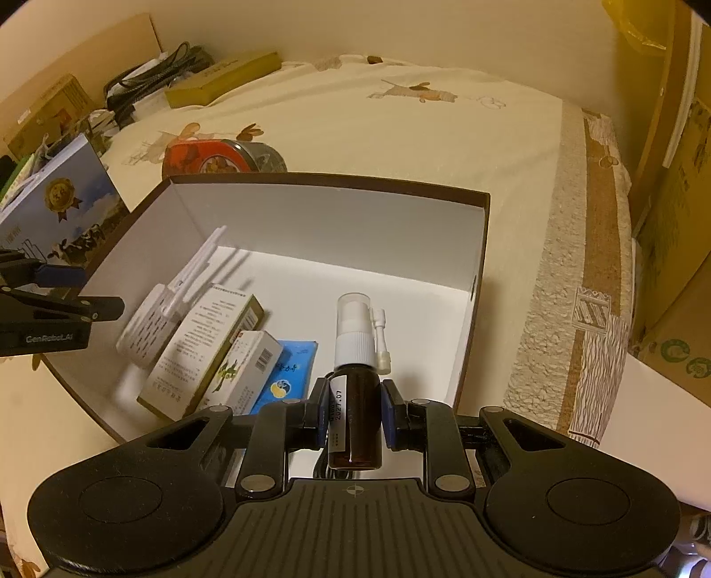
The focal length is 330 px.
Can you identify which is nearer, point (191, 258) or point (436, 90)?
point (191, 258)

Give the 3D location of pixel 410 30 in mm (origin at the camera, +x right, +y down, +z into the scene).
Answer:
(157, -769, 673)

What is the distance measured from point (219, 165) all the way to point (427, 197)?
0.846 ft

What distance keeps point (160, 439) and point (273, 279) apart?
0.969 ft

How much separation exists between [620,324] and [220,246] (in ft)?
1.550

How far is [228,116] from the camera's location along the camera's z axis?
2.343 ft

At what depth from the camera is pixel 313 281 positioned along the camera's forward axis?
0.345 m

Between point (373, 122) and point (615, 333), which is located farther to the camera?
point (373, 122)

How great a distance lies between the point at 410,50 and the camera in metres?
0.728

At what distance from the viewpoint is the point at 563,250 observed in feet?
1.063

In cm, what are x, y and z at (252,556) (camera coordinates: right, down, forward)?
(-1.5, 3.8, 3.8)

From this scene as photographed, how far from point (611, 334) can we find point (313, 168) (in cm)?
46.3

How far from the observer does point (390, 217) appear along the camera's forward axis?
0.267m

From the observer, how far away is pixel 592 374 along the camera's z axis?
9.39 inches

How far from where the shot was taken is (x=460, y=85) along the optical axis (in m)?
0.636

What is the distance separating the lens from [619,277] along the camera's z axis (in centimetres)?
28.4

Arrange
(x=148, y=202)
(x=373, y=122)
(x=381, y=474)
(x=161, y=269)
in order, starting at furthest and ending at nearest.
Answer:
(x=373, y=122), (x=161, y=269), (x=148, y=202), (x=381, y=474)
